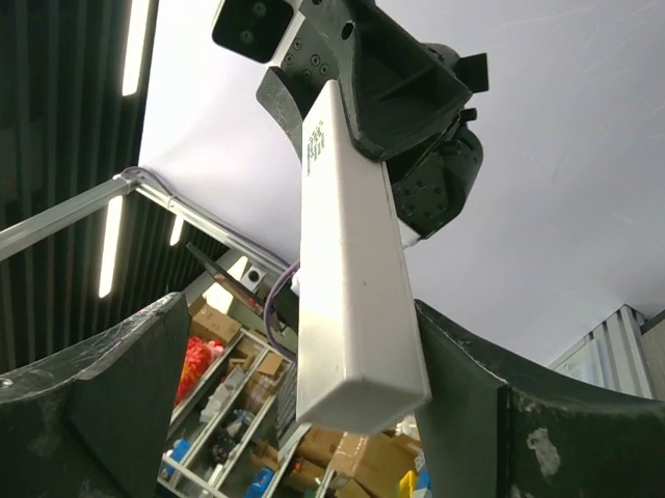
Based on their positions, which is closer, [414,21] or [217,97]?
[414,21]

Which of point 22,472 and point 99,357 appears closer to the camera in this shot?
point 22,472

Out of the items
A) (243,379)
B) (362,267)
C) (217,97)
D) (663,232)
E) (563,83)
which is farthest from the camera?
(243,379)

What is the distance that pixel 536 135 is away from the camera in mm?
663

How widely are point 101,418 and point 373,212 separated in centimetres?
10.2

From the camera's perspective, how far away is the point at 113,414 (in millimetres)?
80

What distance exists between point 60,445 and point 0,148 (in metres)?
2.637

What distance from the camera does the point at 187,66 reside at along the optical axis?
813mm

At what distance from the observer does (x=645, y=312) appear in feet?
2.412

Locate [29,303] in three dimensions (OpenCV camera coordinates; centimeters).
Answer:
(-204.8, 36.9, 288.3)

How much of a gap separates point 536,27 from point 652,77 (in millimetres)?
152

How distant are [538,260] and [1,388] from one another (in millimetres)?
794

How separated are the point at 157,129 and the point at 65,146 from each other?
199.5cm

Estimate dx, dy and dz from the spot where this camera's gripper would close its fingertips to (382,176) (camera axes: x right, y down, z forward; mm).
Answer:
(32, -45, 23)

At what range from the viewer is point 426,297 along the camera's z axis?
0.875 metres

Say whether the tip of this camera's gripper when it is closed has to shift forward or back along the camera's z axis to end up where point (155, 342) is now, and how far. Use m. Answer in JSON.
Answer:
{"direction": "back", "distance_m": 0.045}

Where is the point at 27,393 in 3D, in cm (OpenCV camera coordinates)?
(-4.3, 2.0, 6.0)

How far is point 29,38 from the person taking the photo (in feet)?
6.565

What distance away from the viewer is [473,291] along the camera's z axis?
830 millimetres

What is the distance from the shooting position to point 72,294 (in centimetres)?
326.5

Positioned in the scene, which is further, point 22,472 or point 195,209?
point 195,209

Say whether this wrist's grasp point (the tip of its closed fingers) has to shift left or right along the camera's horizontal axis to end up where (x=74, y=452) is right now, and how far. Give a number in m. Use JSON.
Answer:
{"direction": "left", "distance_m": 0.027}

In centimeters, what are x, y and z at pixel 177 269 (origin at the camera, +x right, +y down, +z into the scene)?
(-152.8, 19.9, 431.2)

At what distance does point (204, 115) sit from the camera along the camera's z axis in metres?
0.856

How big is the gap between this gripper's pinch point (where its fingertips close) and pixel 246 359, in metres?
4.396

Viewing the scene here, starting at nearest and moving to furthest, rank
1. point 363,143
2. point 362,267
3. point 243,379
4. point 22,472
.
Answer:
point 22,472
point 362,267
point 363,143
point 243,379

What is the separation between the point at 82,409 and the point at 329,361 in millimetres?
59
